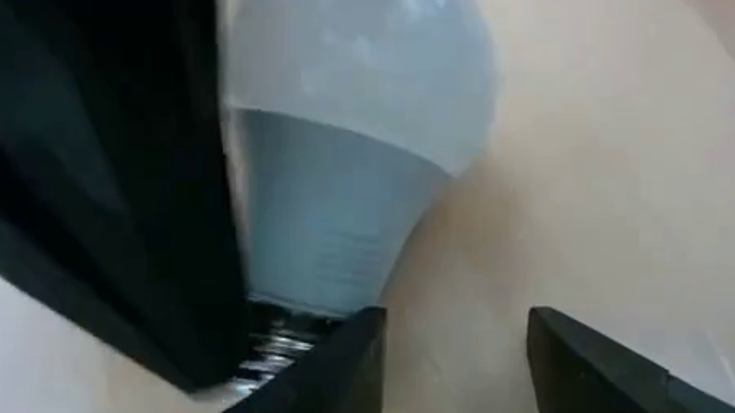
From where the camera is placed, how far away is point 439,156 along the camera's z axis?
107 millimetres

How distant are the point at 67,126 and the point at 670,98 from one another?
0.13m

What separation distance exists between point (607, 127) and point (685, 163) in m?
0.02

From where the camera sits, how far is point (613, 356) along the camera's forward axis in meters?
0.08

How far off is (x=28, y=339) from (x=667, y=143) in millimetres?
166

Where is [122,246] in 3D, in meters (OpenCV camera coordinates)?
(-0.037, 0.006, 0.083)

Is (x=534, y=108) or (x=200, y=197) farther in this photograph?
(x=534, y=108)

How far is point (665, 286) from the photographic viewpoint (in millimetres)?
108

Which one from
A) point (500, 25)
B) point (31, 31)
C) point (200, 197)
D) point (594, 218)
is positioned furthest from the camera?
point (500, 25)

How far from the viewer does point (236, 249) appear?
96mm

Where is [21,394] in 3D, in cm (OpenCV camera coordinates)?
(-8.5, 4.6, 13.3)

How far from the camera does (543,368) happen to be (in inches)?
3.52

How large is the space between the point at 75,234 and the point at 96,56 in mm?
28

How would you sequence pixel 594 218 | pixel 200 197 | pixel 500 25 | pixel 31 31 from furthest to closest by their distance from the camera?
1. pixel 500 25
2. pixel 594 218
3. pixel 200 197
4. pixel 31 31

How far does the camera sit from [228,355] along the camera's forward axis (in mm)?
99

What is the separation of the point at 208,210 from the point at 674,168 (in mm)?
102

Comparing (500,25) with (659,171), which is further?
(500,25)

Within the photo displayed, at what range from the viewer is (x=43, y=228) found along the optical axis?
3.26 inches

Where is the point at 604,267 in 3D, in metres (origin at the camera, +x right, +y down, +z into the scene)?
(0.053, 0.014, 0.113)

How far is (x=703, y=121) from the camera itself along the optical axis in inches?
4.76

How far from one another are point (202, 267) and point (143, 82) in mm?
31

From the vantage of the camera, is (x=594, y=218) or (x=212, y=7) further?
(x=594, y=218)

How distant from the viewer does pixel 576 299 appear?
0.366 feet
